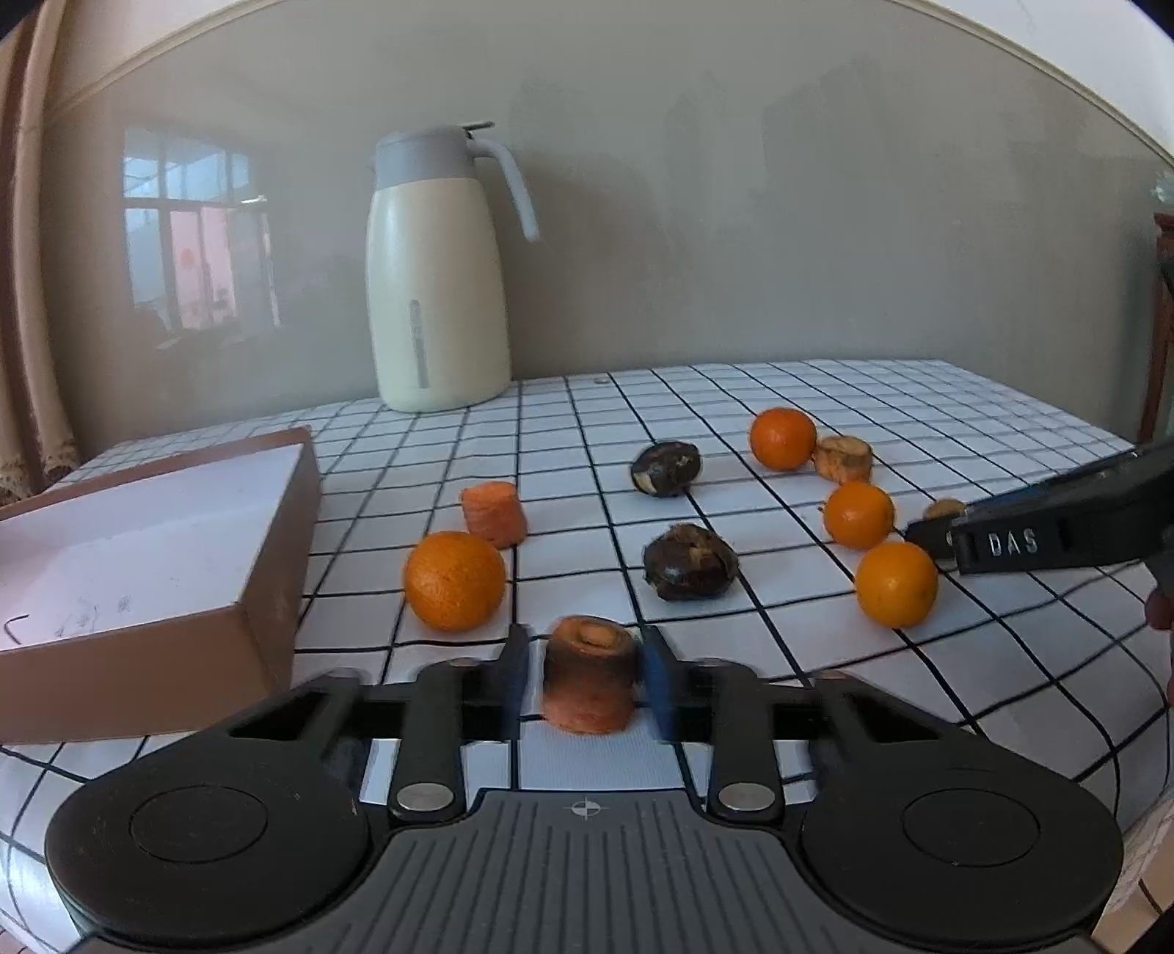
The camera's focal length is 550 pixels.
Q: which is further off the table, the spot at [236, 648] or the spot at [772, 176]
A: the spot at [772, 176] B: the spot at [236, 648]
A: A
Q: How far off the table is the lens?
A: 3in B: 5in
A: B
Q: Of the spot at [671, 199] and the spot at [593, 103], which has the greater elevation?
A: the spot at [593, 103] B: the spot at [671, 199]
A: A
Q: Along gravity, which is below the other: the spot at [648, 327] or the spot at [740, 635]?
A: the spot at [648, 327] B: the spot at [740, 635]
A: B
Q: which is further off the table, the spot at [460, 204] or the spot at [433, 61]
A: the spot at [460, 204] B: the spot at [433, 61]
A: B
